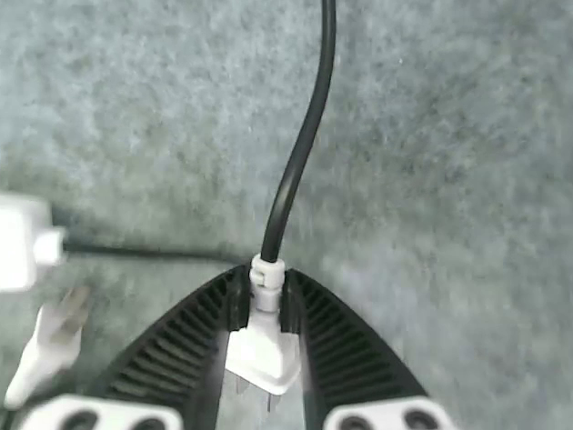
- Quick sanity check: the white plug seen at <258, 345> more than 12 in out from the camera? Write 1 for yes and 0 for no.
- 0
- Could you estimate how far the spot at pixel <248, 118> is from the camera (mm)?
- 133 mm
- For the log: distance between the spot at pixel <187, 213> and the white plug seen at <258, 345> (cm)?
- 5.1 cm
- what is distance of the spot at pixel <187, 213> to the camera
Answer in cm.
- 14.3 cm
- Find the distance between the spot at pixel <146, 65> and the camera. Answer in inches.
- 5.1 in
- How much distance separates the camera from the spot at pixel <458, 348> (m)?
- 0.153 m
